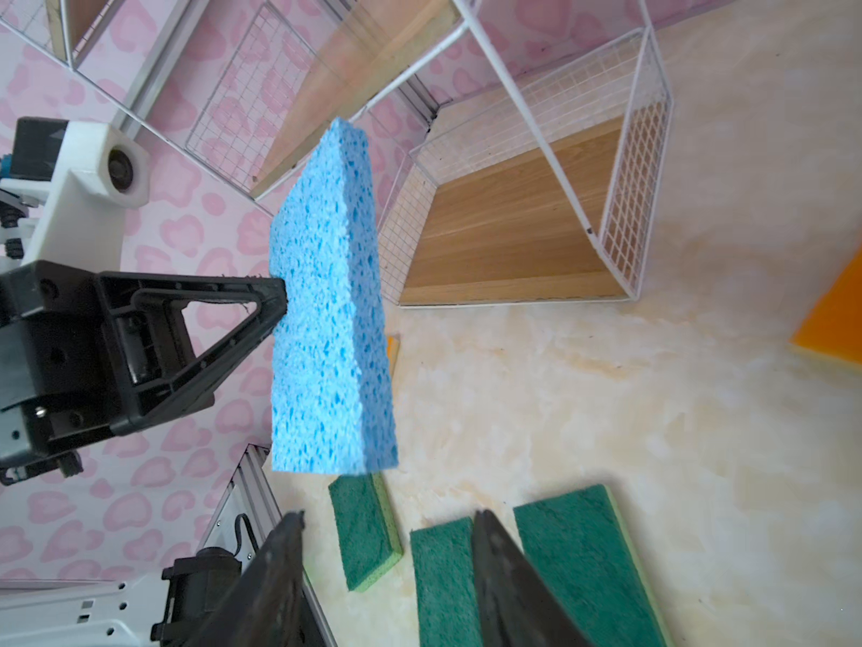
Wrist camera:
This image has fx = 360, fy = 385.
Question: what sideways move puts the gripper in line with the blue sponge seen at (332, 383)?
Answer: 1.6 cm left

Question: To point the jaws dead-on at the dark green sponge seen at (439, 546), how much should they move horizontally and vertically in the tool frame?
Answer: 5.1 cm right, 22.3 cm down

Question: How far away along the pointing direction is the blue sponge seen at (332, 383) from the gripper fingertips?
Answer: 3.9 cm

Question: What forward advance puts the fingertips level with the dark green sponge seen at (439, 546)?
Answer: 14.3 cm

